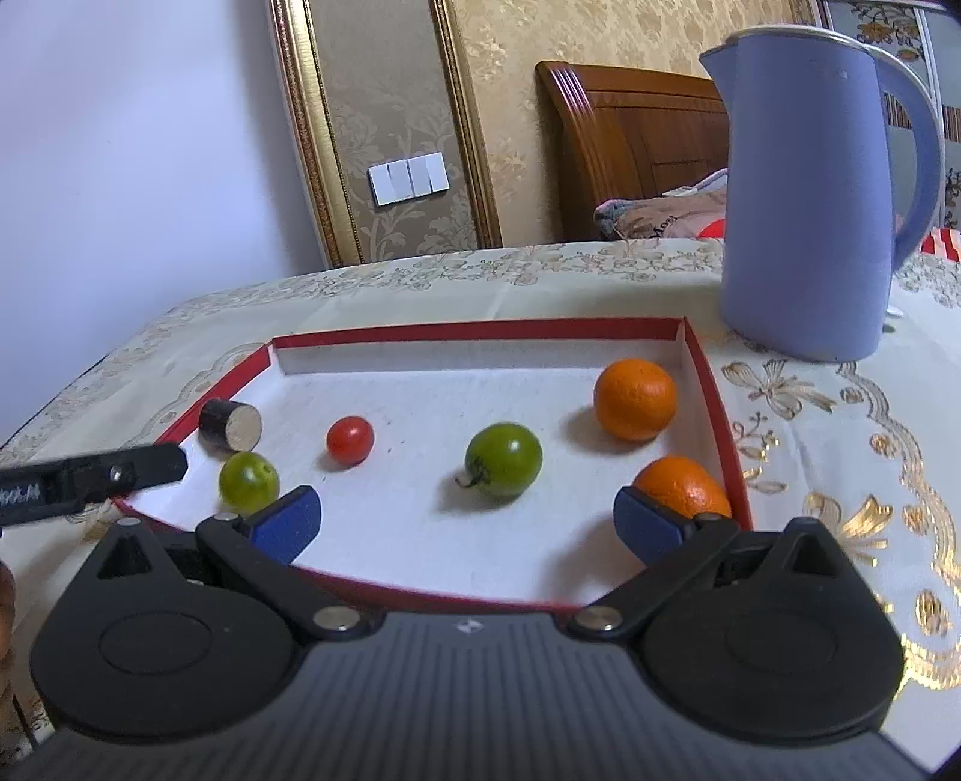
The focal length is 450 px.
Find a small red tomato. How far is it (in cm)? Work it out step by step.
Pixel: (352, 435)
Edges: (333, 458), (368, 422)
Size in the image = √((368 − 333)² + (458 − 422)²) = 50 px
Physical size ≈ 2.9 cm
Distance from the camera = focal length × physical size ÷ size in the image = 450 × 2.9 ÷ 50 = 26.1 cm
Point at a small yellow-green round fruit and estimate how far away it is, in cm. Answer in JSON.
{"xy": [248, 478], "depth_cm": 20.9}
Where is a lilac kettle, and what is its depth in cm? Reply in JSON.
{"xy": [812, 245], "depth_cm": 22.0}
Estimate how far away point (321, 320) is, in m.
0.459
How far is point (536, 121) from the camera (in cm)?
104.3
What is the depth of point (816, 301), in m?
0.231
